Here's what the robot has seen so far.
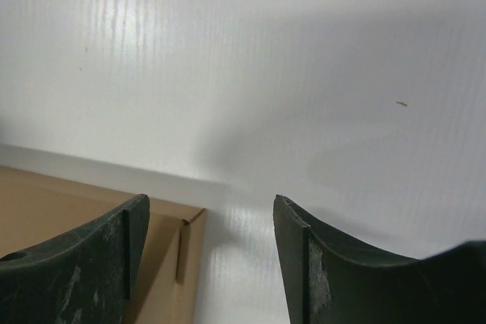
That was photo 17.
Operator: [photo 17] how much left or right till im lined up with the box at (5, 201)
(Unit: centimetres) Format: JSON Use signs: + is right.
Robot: {"right_cm": -12.4}
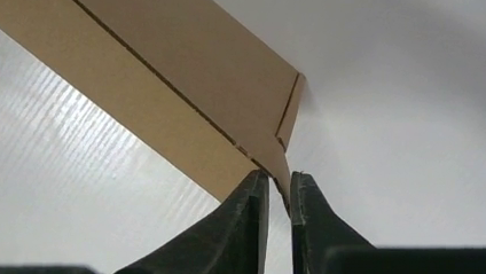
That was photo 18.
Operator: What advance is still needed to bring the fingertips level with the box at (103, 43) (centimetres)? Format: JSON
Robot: {"value_cm": 3.6}
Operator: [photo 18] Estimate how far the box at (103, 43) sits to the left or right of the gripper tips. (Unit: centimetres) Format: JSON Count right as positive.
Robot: {"right_cm": -5.5}
